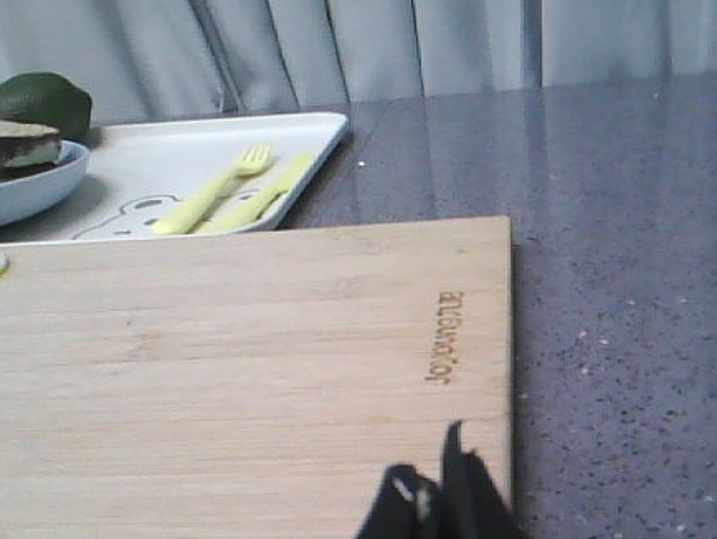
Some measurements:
lens-to-point at (422,32) distance - 73.1 cm
farther item, the point at (711,510) vs the point at (128,242) - the point at (128,242)
the point at (646,371) vs the point at (212,491) nearer - the point at (212,491)
the point at (88,119) distance to camera - 69.2 cm
the point at (212,491) distance from the point at (646,371) - 15.8 cm
